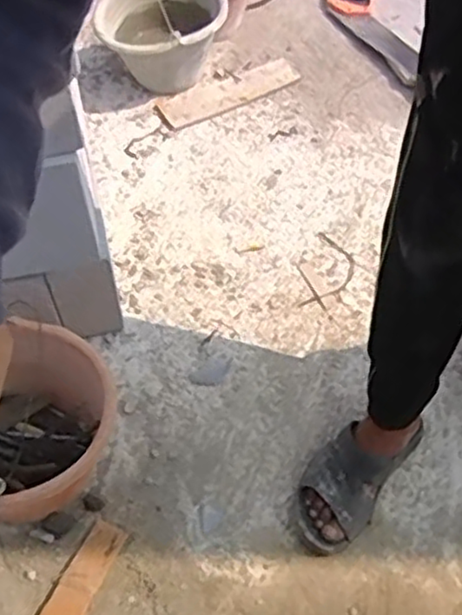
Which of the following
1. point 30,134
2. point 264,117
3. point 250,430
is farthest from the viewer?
point 264,117

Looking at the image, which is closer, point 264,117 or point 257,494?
point 257,494

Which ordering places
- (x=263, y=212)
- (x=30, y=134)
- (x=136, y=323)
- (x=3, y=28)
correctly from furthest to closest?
1. (x=263, y=212)
2. (x=136, y=323)
3. (x=30, y=134)
4. (x=3, y=28)

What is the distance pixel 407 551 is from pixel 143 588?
0.376m

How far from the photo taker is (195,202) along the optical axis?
136.1 centimetres

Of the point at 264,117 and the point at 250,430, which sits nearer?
the point at 250,430

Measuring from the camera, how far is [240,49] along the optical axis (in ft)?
5.428

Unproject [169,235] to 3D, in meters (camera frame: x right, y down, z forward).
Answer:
(-0.118, -0.139, 1.311)

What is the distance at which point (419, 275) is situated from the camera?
73.8cm

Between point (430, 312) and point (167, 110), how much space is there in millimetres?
913

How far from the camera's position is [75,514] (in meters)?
0.989

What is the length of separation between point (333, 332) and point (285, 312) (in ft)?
0.298

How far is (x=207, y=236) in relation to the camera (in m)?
1.308

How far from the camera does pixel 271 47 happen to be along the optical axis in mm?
1662

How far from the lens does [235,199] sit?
136.5 centimetres

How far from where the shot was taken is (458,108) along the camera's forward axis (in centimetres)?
57.5

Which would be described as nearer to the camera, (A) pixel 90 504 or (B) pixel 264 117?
(A) pixel 90 504

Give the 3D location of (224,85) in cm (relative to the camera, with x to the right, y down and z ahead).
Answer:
(-1.5, -50.9, 156.8)

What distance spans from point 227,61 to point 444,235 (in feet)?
3.611

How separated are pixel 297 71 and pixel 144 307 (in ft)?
2.410

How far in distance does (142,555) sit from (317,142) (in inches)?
36.35

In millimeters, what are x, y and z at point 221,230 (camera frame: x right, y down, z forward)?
(-18, -149, 1317)

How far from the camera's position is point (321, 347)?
1.160 meters
